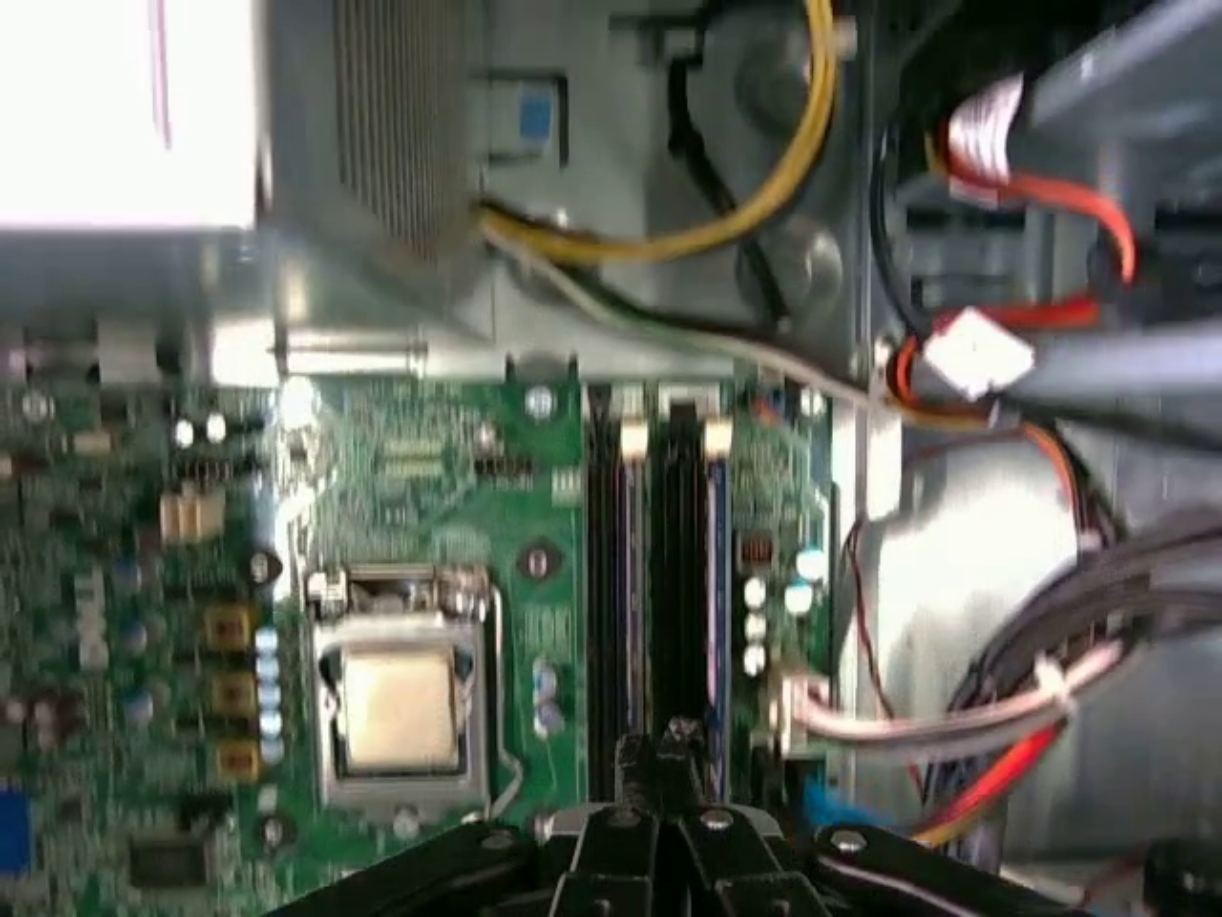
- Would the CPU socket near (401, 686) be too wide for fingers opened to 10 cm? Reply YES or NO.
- NO
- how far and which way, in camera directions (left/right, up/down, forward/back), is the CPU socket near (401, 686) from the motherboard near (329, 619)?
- 1.9 cm right, 1.8 cm down, 0.0 cm forward
